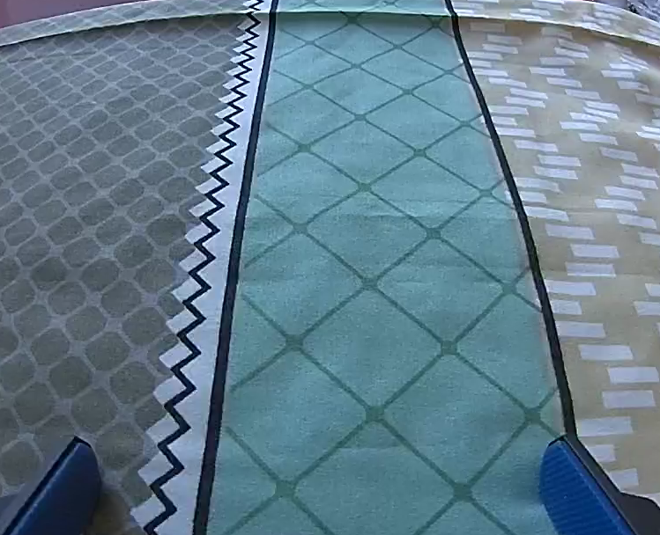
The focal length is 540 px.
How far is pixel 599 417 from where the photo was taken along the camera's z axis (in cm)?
11.6

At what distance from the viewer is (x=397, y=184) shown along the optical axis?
0.16 m

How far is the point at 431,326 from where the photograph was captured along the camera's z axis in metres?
0.13

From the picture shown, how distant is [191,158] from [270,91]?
0.147 ft

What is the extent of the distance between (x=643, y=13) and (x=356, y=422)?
175.3 centimetres

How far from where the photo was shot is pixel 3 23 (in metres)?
0.42

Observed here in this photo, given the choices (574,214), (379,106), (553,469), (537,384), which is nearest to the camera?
(553,469)

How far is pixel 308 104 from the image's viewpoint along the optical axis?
0.623ft

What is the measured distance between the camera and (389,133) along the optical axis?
0.18 m

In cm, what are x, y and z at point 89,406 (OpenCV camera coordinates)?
(-5.7, 3.3, 11.8)

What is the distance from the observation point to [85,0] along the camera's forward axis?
23.05 inches

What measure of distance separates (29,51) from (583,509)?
0.29 meters

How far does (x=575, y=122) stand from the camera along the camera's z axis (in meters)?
0.19

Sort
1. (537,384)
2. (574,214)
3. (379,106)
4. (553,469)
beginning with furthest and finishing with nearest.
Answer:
1. (379,106)
2. (574,214)
3. (537,384)
4. (553,469)

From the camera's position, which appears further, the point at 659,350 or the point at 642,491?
the point at 659,350

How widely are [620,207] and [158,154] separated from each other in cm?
15.5

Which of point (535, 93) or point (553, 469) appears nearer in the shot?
point (553, 469)

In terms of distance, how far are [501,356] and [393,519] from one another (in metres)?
0.05

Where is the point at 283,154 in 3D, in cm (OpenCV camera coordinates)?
(-1.5, -3.7, 17.3)

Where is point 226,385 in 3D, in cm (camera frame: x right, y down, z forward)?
(-2.4, 2.7, 12.2)

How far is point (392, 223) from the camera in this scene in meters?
0.15

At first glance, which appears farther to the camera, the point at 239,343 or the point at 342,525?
the point at 239,343

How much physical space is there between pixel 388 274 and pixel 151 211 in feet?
0.24
